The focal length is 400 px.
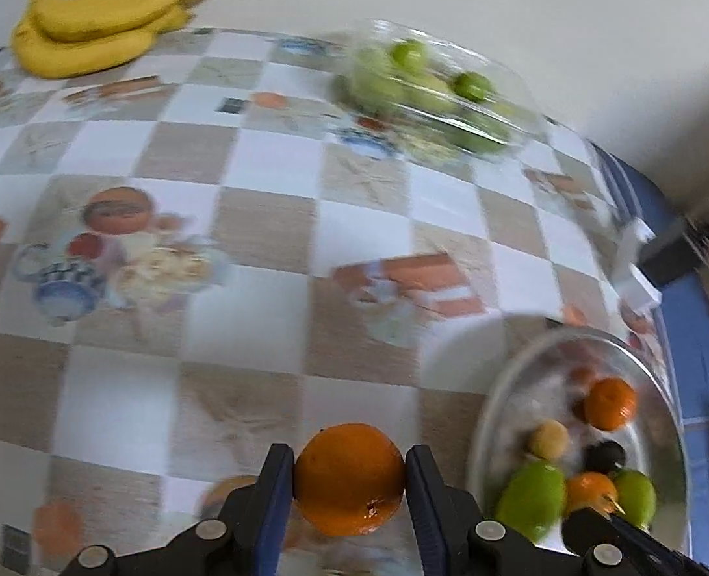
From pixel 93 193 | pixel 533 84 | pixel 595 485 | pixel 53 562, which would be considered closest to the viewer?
pixel 53 562

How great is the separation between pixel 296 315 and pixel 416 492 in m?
0.146

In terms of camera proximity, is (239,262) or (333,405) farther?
(239,262)

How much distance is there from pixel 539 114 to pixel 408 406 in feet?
1.018

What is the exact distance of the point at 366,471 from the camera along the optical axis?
10.5 centimetres

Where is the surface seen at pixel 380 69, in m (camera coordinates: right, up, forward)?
(0.022, 0.187, 0.303)

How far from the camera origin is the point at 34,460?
14.3 centimetres

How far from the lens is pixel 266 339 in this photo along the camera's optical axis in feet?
0.703

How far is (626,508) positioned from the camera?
0.187 meters

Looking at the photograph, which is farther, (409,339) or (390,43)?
(390,43)

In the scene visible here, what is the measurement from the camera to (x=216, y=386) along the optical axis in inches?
7.64

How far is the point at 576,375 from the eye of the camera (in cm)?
25.9

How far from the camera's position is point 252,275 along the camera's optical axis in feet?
0.754

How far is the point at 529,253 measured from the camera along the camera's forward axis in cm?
31.1

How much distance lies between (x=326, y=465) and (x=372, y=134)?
0.286 m

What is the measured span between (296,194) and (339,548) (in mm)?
220

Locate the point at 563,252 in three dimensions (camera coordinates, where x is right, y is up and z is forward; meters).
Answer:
(0.190, 0.038, 0.329)

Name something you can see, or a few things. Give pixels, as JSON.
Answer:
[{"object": "steel bowl", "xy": [491, 432]}]
